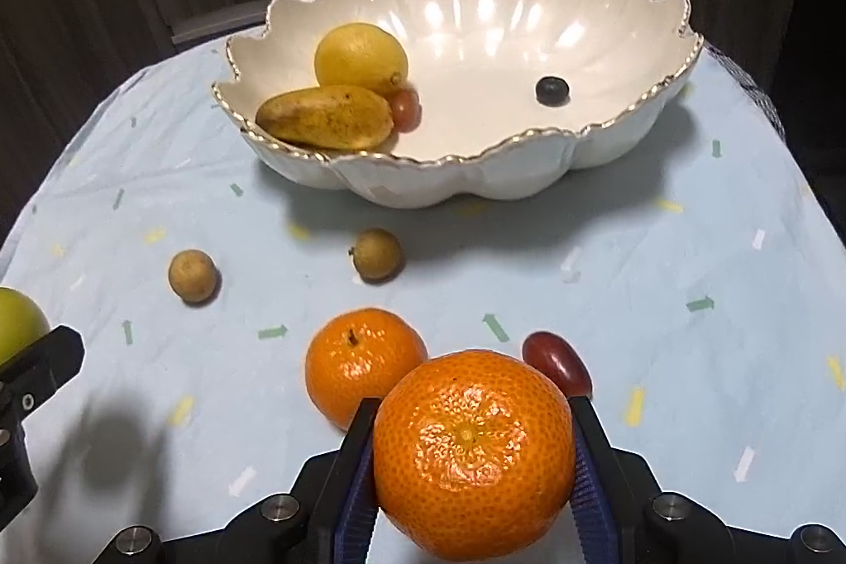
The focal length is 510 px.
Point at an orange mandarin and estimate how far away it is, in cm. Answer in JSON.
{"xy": [475, 452], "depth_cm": 8.9}
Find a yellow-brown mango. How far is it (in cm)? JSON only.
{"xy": [326, 117], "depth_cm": 25.1}
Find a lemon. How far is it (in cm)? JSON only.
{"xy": [360, 59], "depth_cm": 27.4}
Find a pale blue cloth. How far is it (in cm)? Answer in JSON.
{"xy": [714, 370], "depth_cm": 18.9}
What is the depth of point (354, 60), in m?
0.274
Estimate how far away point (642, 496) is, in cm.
7.7
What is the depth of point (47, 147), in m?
0.743
